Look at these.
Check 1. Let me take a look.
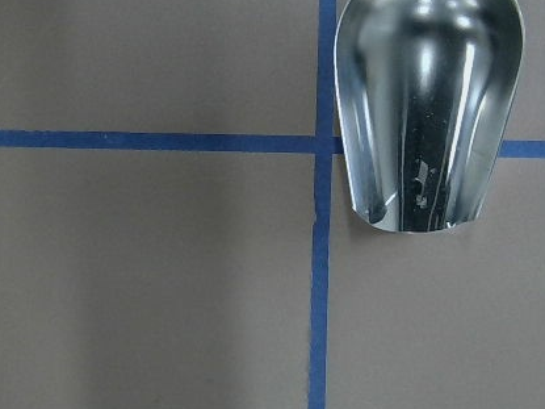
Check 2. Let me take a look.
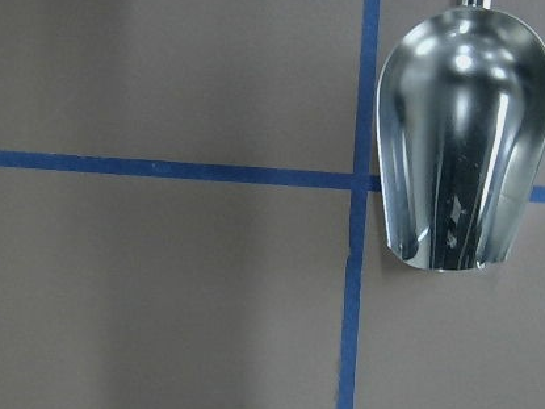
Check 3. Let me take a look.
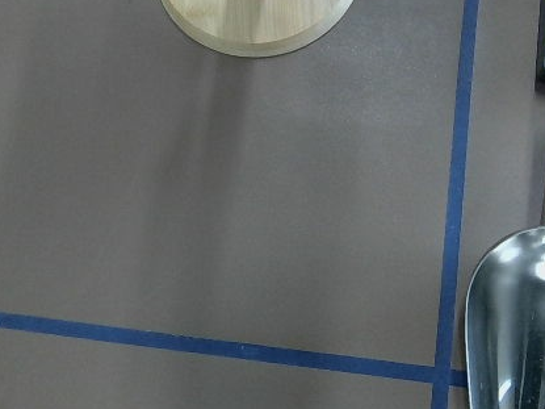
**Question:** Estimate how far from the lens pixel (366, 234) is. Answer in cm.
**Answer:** The z-distance from the camera to pixel (366, 234) is 39.7 centimeters.

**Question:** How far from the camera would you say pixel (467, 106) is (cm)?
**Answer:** Measured from the camera, pixel (467, 106) is 40.9 centimeters away.

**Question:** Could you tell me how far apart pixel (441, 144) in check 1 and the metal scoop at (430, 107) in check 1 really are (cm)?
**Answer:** As the crow flies, pixel (441, 144) in check 1 to the metal scoop at (430, 107) in check 1 is 2.1 centimeters.

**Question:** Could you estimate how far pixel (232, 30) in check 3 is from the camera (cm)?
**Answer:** Pixel (232, 30) in check 3 has a depth from the camera of 42.7 centimeters.

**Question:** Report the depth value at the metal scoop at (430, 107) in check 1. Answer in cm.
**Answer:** The metal scoop at (430, 107) in check 1 has a depth from the camera of 31.6 centimeters.

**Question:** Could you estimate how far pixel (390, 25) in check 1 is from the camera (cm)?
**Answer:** The estimated depth of pixel (390, 25) in check 1 from the camera is 31.2 centimeters.

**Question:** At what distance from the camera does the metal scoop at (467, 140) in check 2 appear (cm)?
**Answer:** The depth of the metal scoop at (467, 140) in check 2 is 33.2 centimeters.

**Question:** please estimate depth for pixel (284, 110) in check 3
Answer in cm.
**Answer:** The scene depth at pixel (284, 110) in check 3 is 42.1 centimeters.

